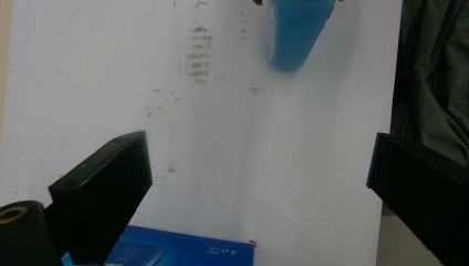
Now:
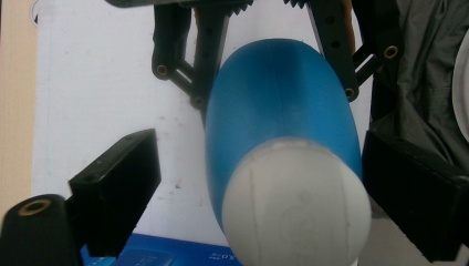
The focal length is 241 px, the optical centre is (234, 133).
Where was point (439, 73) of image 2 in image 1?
[460, 57]
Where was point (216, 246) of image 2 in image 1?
[214, 240]
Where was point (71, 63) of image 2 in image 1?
[52, 26]
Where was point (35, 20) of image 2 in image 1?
out of view
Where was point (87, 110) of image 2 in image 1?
[70, 80]
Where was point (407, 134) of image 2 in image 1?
[425, 121]
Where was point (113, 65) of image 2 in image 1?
[101, 30]
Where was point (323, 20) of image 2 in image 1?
moved
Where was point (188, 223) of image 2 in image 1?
[182, 212]
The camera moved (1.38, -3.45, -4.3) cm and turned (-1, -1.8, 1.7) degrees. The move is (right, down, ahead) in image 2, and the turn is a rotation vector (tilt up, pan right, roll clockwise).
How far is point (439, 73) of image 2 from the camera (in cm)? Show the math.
In image 1: (460, 57)
Lens distortion: small
With the camera's turn undone = (460, 57) rotated by (1, 1.8, -1.7) degrees = (474, 43)
Parallax in x = 474 - 439 = 35 px
Pixels from centre = 474 - 234 = 240 px
Depth = (focal length × move right - pixels from centre × move ahead) / parallax = (241 × 1.38 - 240 × (-4.3)) / 35 = (332.58 - (-1032)) / 35 = 1364.58 / 35 = 39.0 cm
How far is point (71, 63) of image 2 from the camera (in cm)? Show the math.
In image 1: (52, 26)
Lens distortion: small
With the camera's turn undone = (52, 26) rotated by (1, 1.8, -1.7) degrees = (59, 29)
Parallax in y = 29 - 63 = -34 px
Pixels from centre = 29 - 133 = -104 px
Depth = (focal length × move down - pixels from centre × move ahead) / parallax = (241 × (-3.45) - (-104) × (-4.3)) / (-34) = (-831.45 - 447.2) / (-34) = -1278.65 / (-34) = 37.6 cm
